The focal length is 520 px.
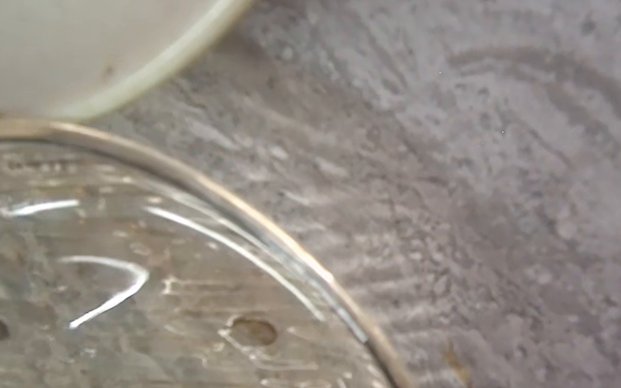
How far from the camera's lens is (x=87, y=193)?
0.107m

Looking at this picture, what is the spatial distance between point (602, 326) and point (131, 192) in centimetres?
8.3

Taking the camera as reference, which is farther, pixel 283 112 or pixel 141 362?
pixel 141 362

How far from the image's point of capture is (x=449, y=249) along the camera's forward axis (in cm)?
7.9

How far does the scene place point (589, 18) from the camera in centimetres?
6.2

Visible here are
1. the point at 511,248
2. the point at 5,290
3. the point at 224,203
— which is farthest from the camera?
the point at 5,290

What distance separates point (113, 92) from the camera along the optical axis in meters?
0.076

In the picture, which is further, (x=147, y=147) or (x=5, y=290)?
(x=5, y=290)

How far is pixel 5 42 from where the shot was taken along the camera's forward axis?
0.290 feet

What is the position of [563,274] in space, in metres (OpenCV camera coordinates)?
(0.038, 0.011, 0.071)

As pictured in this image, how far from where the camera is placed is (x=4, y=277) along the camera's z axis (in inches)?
4.84

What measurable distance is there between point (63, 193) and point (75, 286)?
1.8cm

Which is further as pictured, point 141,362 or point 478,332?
point 141,362

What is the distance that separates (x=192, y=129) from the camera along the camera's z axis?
9.5 cm

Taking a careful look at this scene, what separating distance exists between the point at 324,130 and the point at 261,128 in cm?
1.1

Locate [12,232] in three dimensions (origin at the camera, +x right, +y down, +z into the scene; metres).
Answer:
(-0.055, 0.008, 0.118)

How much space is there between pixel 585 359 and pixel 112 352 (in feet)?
0.305

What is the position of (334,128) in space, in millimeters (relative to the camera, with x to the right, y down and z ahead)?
(5, -9, 83)

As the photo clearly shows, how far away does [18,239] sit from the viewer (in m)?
0.118

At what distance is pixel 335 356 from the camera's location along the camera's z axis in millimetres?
94

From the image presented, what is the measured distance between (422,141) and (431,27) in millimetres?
15

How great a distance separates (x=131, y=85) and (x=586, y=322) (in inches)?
2.76

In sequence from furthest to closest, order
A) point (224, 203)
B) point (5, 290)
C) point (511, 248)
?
point (5, 290) > point (224, 203) > point (511, 248)
